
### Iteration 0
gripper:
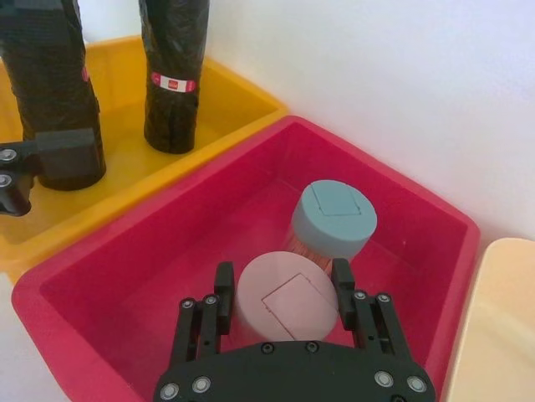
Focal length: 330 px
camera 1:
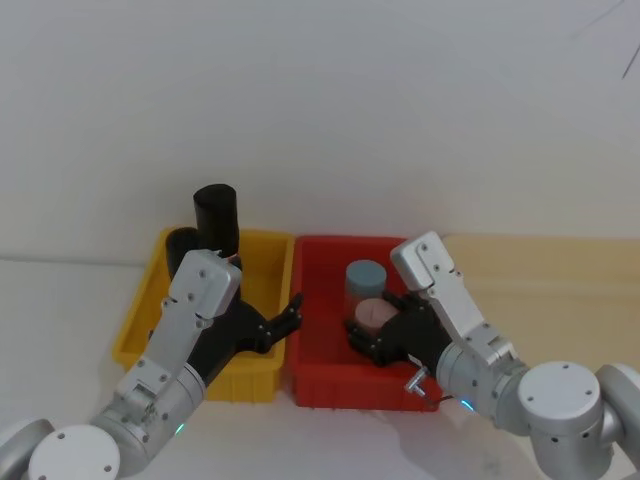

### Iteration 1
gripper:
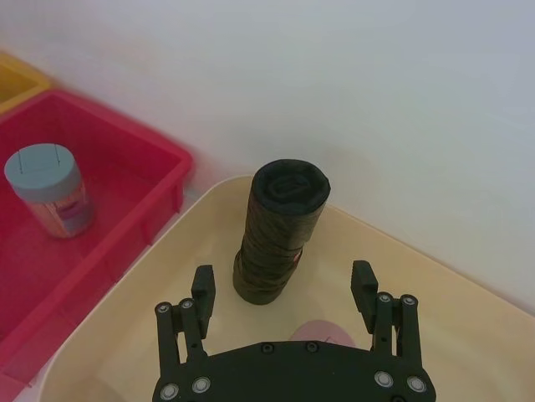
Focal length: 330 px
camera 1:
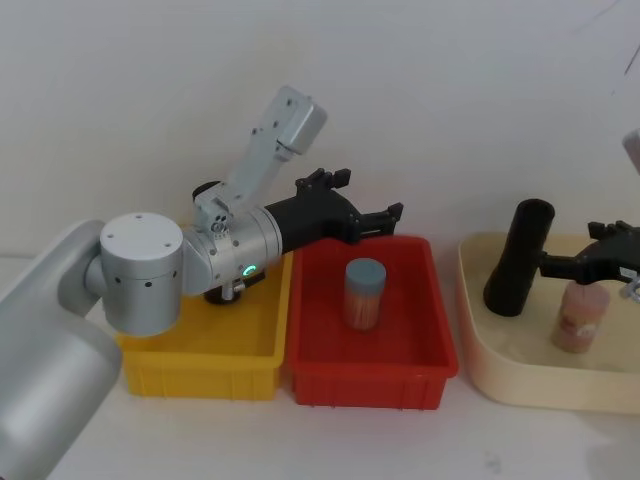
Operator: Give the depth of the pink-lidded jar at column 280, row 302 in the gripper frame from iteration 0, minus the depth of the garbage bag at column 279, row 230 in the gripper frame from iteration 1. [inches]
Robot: -2.7 inches
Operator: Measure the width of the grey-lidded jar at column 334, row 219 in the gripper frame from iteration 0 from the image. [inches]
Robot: 1.7 inches
